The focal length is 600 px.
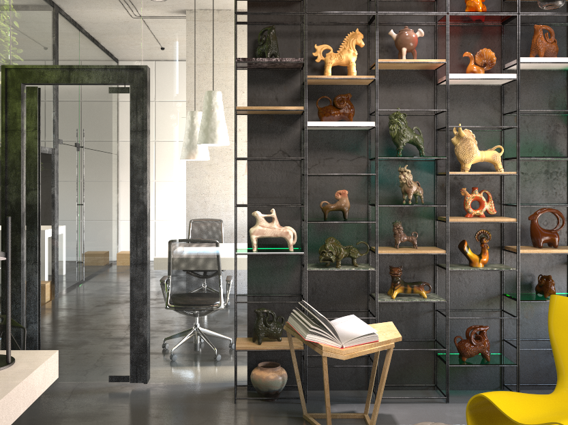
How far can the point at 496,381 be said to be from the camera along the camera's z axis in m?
4.64

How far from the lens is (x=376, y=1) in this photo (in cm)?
418

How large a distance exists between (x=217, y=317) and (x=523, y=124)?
271 cm

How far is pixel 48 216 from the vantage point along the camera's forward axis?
450cm

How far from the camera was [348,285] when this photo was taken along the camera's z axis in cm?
455

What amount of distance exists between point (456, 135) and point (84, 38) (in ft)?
9.32

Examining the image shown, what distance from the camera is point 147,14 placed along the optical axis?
4.43 metres

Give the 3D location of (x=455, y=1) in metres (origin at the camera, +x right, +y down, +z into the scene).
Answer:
(1.28, -1.58, 4.48)

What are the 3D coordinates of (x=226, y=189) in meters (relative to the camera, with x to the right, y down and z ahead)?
(-0.43, -0.17, 4.53)

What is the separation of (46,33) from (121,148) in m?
1.04

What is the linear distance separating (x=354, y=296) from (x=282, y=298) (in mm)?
534

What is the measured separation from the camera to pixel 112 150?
450 cm

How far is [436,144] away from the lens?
452cm

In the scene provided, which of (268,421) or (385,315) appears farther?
(385,315)

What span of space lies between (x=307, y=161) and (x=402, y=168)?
0.69 m

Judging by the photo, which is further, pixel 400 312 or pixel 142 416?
pixel 400 312

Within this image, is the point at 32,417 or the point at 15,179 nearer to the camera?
the point at 32,417

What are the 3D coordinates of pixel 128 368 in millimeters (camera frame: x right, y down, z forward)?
(-1178, 1182, 4589)

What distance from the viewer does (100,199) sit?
14.8 feet

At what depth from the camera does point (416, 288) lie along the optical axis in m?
4.37

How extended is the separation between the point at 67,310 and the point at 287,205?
1842 millimetres
